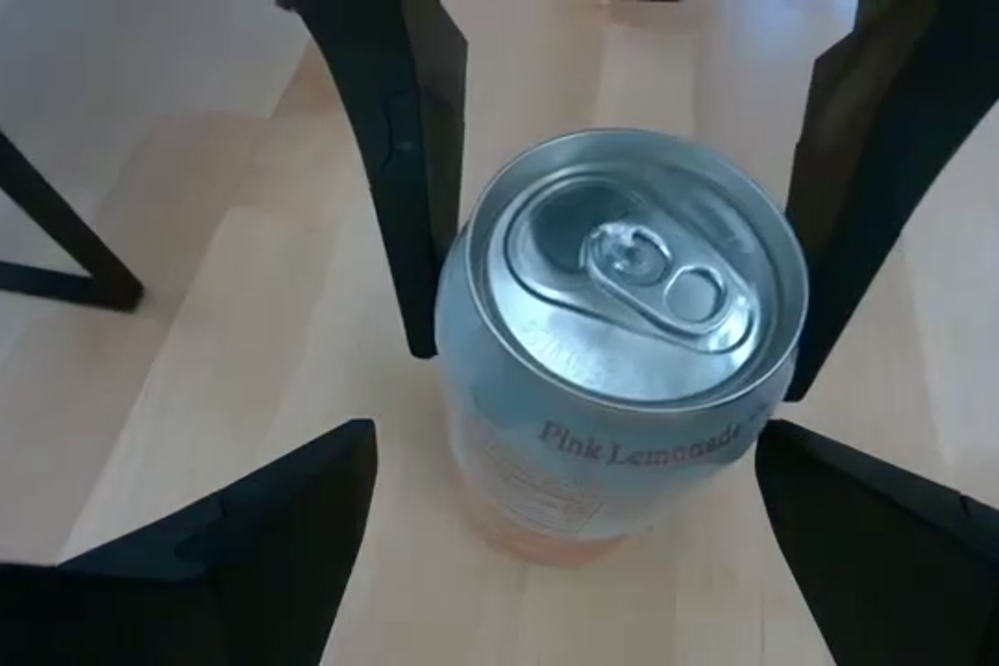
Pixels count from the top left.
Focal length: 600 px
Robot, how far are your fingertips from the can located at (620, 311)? About 28 mm.
